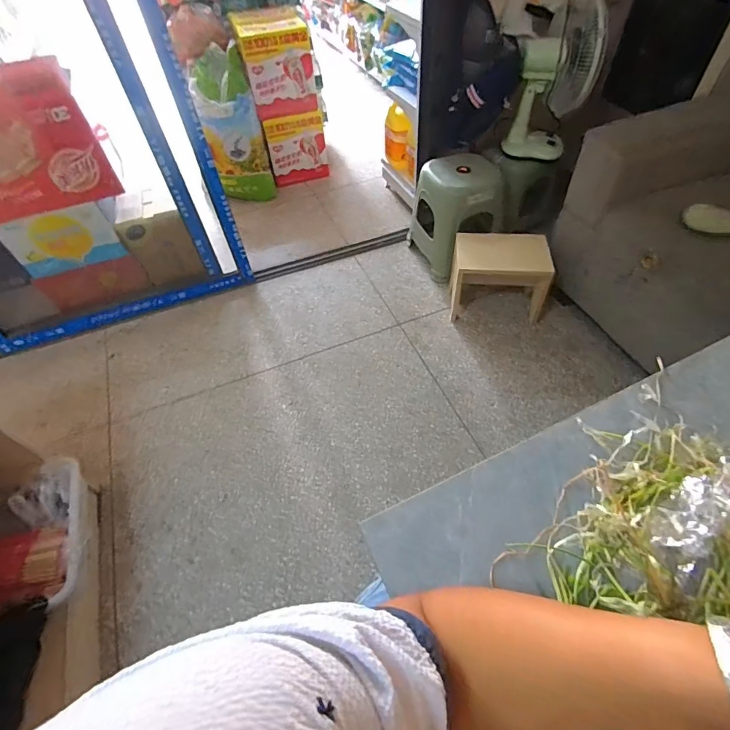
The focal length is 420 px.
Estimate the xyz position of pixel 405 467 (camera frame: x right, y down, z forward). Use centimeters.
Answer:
(11.9, 29.4, 120.7)

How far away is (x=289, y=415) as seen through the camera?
1316 millimetres

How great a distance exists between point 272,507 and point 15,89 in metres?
1.275

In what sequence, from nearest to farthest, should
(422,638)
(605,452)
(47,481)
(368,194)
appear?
(422,638) < (605,452) < (47,481) < (368,194)

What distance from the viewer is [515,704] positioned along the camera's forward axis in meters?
0.236

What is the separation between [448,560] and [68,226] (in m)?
1.561

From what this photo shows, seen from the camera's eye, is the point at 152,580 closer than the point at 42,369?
Yes

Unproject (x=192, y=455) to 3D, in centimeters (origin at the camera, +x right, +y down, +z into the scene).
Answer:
(-49.8, 26.1, 122.6)

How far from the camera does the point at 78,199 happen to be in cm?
132.5

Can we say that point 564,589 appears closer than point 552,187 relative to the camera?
Yes

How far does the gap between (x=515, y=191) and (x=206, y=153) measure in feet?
3.936

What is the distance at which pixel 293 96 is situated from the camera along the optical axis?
6.179ft

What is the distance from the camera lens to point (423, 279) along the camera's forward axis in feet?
5.564

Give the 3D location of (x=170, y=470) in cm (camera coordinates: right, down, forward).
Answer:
(-55.1, 29.7, 120.6)

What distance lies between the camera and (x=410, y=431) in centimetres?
127.6

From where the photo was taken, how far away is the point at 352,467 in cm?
121.8

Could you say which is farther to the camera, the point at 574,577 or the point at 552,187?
the point at 552,187

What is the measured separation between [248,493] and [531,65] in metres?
1.623

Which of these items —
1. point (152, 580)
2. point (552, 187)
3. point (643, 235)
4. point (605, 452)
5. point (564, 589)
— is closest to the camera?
point (564, 589)

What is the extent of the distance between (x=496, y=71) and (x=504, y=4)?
0.973 ft

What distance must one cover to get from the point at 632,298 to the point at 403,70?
1326 mm

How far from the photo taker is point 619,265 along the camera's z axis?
132.3 centimetres

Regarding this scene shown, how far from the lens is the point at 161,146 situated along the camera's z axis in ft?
4.178
